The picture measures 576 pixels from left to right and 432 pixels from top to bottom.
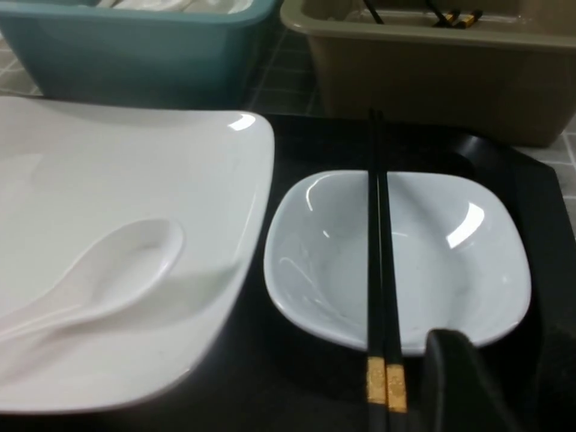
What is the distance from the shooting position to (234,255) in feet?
0.963

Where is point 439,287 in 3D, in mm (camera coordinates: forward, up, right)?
(287, -38, 81)

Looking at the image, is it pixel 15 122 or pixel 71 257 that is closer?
pixel 71 257

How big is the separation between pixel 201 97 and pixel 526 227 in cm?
25.3

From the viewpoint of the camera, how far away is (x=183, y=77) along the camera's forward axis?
1.326 feet

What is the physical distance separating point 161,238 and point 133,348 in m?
0.056

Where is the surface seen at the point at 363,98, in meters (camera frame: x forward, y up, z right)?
(0.380, 0.082, 0.053)

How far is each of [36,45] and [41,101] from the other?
0.039 meters

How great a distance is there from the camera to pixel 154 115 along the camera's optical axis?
39.6cm

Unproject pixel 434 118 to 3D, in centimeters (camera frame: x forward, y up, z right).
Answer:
(38.5, 6.9, 10.4)

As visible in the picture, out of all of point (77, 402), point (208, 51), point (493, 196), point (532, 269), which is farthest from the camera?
point (208, 51)

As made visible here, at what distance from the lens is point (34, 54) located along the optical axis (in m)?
0.411

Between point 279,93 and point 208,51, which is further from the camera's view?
point 279,93

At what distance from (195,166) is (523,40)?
21.6 cm

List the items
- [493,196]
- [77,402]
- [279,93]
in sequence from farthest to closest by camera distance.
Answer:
[279,93] > [493,196] > [77,402]

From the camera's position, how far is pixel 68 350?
0.263 metres

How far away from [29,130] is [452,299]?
31.2cm

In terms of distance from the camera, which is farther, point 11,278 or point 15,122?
point 15,122

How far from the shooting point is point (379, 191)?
0.310 meters

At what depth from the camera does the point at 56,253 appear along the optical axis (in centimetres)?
31.9

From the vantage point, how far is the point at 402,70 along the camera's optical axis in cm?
35.1

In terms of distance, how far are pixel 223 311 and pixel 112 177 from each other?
0.156 m

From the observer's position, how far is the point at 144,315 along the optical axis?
0.275m
